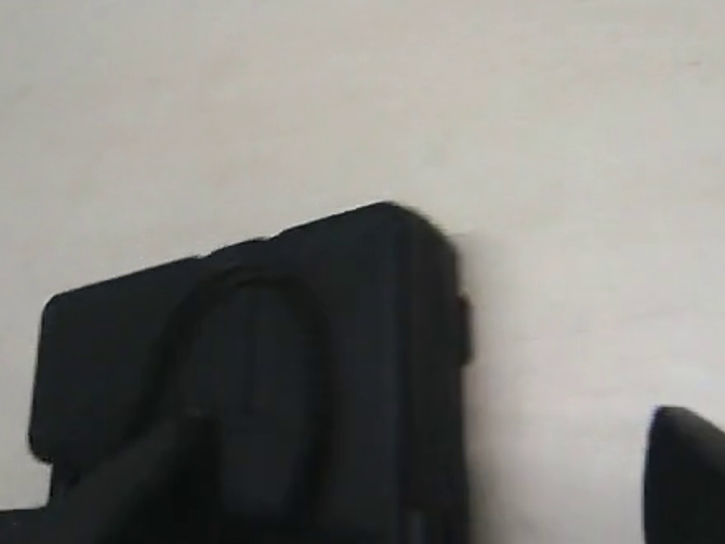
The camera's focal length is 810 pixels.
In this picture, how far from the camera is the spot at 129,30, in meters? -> 0.550 m
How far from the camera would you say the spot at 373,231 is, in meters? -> 0.310 m
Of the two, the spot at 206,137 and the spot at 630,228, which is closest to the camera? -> the spot at 630,228
